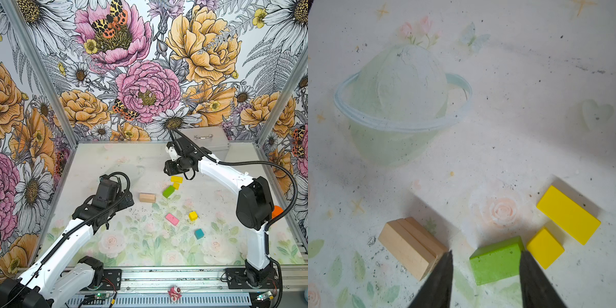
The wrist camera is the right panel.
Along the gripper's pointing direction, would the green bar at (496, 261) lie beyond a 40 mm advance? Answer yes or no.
Yes.
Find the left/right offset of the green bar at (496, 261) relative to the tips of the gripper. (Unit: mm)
13 to the right
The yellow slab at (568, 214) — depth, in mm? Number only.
188
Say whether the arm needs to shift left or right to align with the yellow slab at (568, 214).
right
